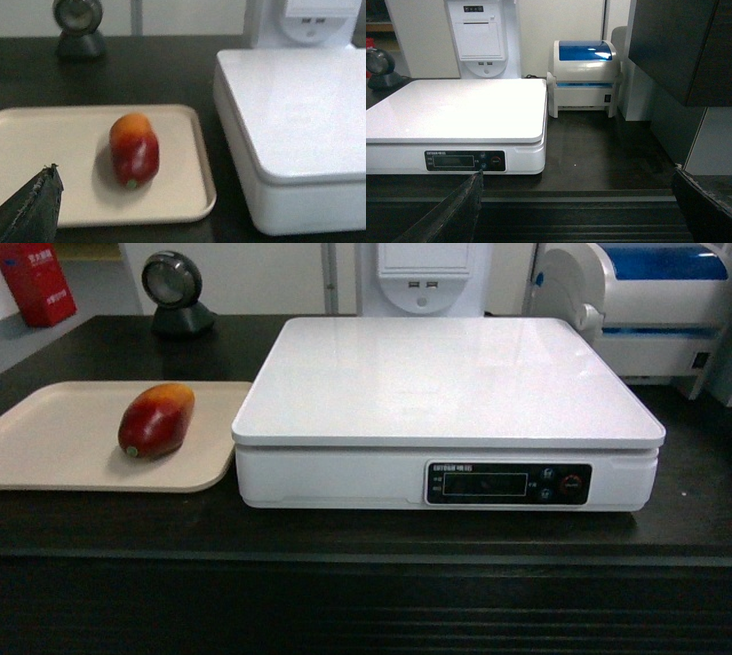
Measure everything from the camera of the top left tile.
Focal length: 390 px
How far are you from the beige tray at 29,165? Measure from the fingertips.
Around 0.445 m to the beige tray at 29,165.
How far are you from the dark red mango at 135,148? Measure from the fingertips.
Around 0.347 m to the dark red mango at 135,148.
